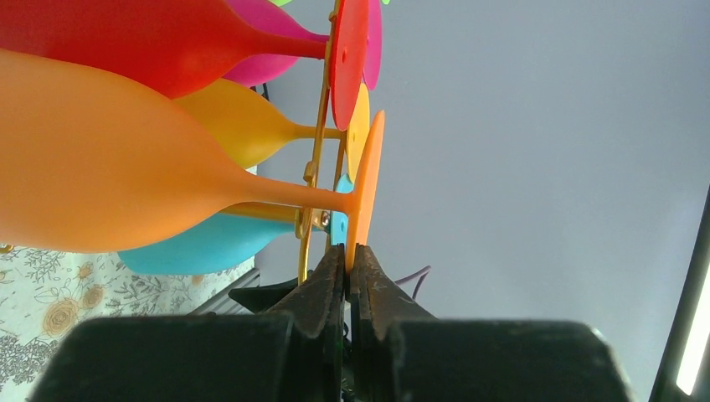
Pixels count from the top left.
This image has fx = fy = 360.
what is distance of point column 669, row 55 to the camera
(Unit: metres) 0.69
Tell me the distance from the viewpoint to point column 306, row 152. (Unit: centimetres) 85
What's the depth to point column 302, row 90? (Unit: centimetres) 82
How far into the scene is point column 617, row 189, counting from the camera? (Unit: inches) 29
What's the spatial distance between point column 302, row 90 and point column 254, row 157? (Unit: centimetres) 59
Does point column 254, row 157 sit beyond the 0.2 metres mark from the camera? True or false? True.
